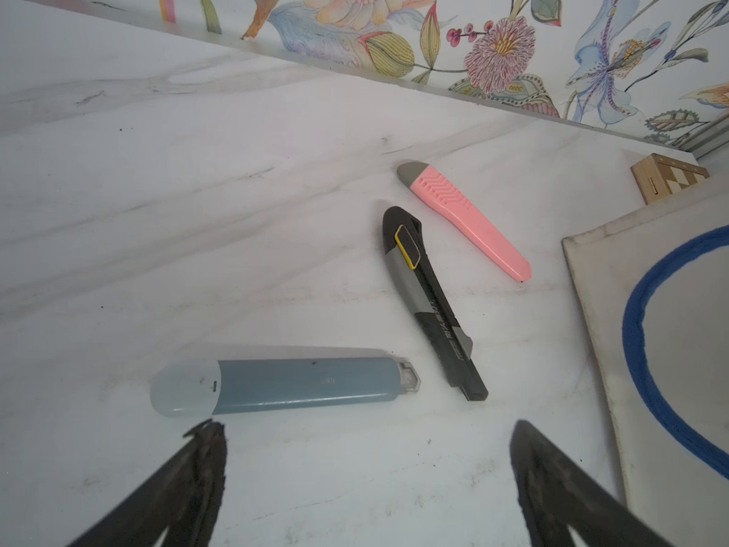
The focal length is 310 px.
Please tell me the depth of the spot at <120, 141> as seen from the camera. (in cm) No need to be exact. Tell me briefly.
22 centimetres from the camera.
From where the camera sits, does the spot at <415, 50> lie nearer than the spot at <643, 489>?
no
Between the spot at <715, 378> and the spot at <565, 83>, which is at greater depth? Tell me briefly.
The spot at <565, 83> is the farther one.
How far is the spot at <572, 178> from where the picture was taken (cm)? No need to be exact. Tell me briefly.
Roughly 38 centimetres from the viewpoint.
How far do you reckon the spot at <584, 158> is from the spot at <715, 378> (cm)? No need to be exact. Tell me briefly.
Roughly 29 centimetres.
